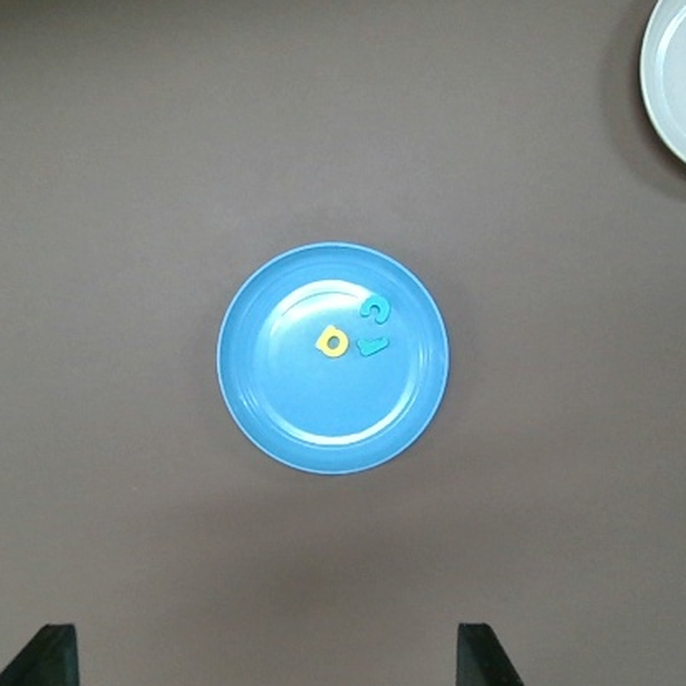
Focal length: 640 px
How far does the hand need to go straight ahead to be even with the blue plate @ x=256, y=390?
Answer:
405 mm
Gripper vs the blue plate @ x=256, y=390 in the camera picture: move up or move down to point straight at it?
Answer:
Up
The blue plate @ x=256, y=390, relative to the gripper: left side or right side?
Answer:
Left
